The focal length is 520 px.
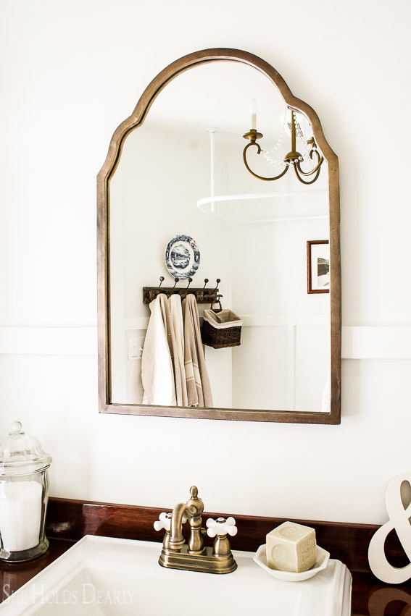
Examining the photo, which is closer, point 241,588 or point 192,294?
point 241,588

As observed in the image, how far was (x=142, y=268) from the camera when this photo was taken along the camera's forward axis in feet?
4.29

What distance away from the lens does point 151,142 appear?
4.28 feet

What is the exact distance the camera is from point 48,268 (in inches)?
55.9

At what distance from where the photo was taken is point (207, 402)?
1272 mm

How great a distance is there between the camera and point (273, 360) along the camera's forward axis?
1.23m

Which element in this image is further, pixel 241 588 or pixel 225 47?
pixel 225 47

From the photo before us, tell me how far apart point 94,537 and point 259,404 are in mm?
551

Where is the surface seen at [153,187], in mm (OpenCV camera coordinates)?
(-130, -303, 1295)

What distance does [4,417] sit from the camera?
1.47 m

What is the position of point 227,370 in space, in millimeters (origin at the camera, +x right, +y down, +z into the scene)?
(54, 151, 1253)

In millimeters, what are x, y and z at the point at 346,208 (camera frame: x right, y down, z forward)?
(329, -232, 1212)

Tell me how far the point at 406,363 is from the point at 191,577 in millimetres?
670

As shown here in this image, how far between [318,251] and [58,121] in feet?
2.58

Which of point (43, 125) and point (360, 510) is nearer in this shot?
point (360, 510)

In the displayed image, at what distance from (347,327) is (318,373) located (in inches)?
5.0

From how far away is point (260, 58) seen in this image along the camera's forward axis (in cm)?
123

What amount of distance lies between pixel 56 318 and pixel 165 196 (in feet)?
1.49

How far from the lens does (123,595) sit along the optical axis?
115 cm

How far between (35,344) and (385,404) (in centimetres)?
92

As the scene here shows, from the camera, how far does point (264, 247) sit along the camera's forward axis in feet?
4.04
